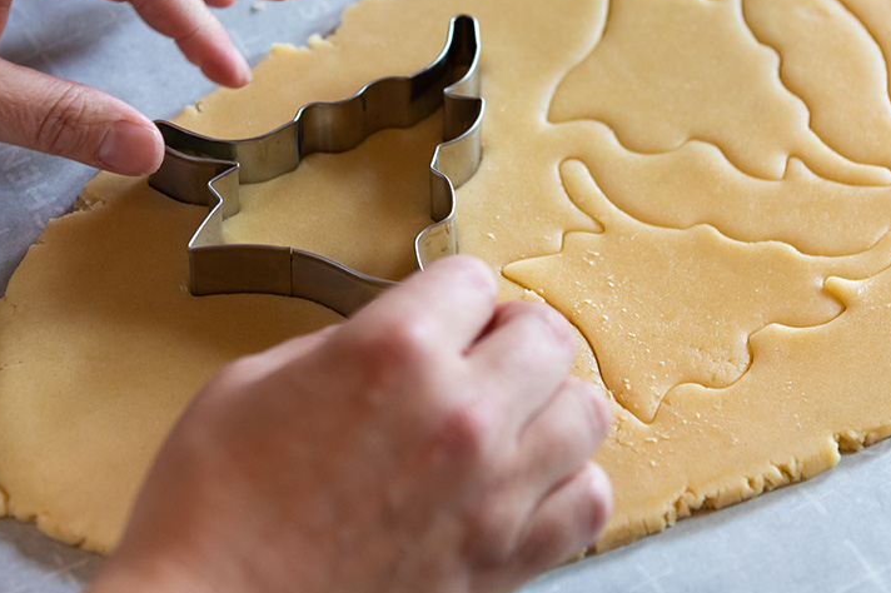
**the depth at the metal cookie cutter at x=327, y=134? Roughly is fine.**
22 inches

